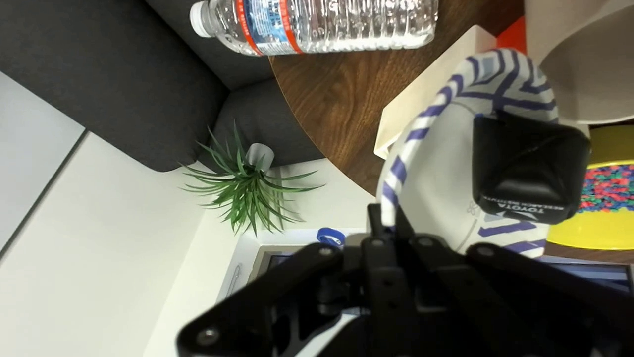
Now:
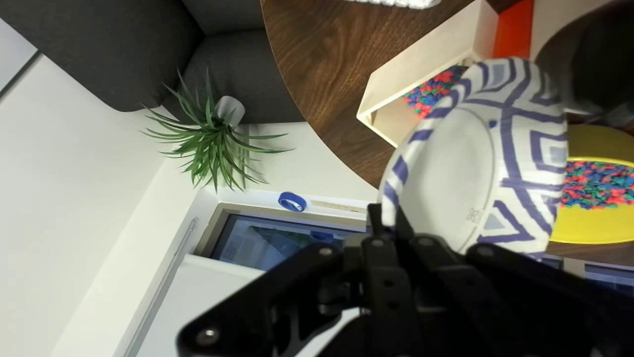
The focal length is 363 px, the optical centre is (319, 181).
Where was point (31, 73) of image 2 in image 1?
[81, 150]
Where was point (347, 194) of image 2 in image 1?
hidden
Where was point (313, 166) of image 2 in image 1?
[346, 199]
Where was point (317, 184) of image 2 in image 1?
[352, 216]
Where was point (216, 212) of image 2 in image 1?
[258, 256]
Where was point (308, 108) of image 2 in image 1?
[329, 149]
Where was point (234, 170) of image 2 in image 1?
[270, 213]
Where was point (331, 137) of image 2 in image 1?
[356, 172]
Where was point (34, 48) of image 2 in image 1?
[82, 128]
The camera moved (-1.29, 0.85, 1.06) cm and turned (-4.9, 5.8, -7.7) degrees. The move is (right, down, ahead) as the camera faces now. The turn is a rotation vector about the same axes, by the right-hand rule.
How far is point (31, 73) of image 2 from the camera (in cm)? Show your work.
Match in image 1: (81, 150)
Lens distortion: small
With the camera's turn undone = (81, 150) rotated by (4.9, -5.8, 7.7) degrees = (30, 77)
Shift in y = 77 - 73 = 4 px, too small to triangulate
Estimated depth ≈ 95.2 cm
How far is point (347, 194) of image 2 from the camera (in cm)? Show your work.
Match in image 1: hidden, so can't triangulate
Estimated depth ≈ 100.3 cm
